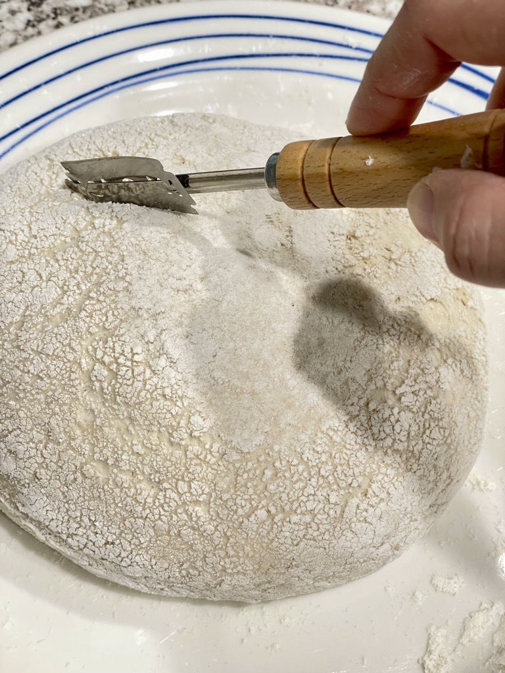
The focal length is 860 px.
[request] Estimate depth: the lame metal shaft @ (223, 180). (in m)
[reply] Maybe 0.283 m.
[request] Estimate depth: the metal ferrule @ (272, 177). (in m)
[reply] Maybe 0.261 m.
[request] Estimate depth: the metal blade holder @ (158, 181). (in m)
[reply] Maybe 0.295 m.
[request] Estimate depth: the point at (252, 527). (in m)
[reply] Maybe 0.287 m.
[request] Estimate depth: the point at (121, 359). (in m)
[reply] Maybe 0.285 m.
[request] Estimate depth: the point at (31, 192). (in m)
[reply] Maybe 0.317 m.
